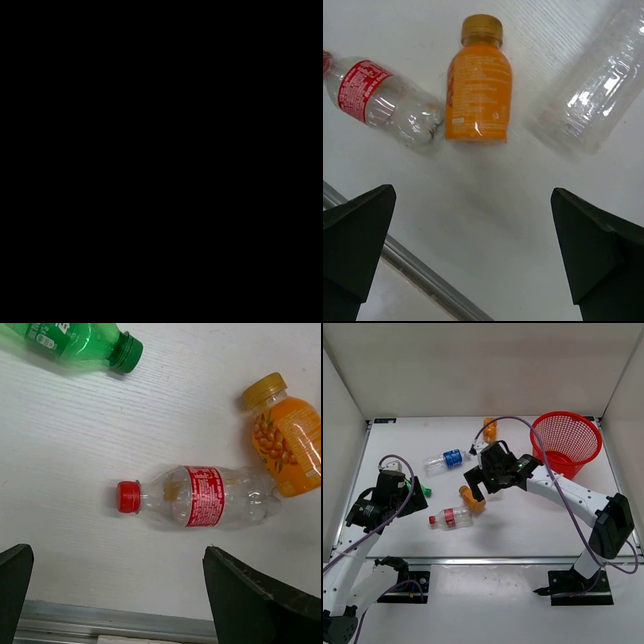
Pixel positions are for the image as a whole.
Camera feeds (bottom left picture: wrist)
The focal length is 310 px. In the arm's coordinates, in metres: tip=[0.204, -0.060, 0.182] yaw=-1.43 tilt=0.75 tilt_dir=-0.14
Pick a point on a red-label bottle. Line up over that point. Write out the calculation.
Red-label bottle: at (202, 496)
Where the gripper would land: (81, 505)
Offset right in the picture ≈ 0.101 m
Offset up in the picture ≈ 0.012 m
Picture right, in the arm's axes = (cos(yaw), sin(yaw)) = (cos(-1.43), sin(-1.43)) = (0.140, -0.990)
Picture up, in the arm's axes = (-sin(yaw), cos(yaw)) = (0.990, 0.140)
Move = offset right × picture right + offset up × picture up = 0.101 × (0.140, -0.990) + 0.012 × (0.990, 0.140) = (0.026, -0.098) m
Target = tip + move = (0.204, -0.060) + (0.026, -0.098) = (0.230, -0.158) m
Distance to move = √(0.026² + (-0.098)²) = 0.101 m
Already lined up (within 0.02 m)? 0.101 ≥ 0.02, so no
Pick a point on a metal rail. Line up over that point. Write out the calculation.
Metal rail: at (117, 621)
Where the gripper would land: (81, 505)
Offset right in the picture ≈ 0.037 m
Offset up in the picture ≈ -0.135 m
Picture right, in the arm's axes = (cos(yaw), sin(yaw)) = (cos(-1.43), sin(-1.43)) = (0.140, -0.990)
Picture up, in the arm's axes = (-sin(yaw), cos(yaw)) = (0.990, 0.140)
Move = offset right × picture right + offset up × picture up = 0.037 × (0.140, -0.990) + (-0.135) × (0.990, 0.140) = (-0.128, -0.056) m
Target = tip + move = (0.204, -0.060) + (-0.128, -0.056) = (0.076, -0.116) m
Distance to move = √((-0.128)² + (-0.056)²) = 0.140 m
Already lined up (within 0.02 m)? 0.140 ≥ 0.02, so no
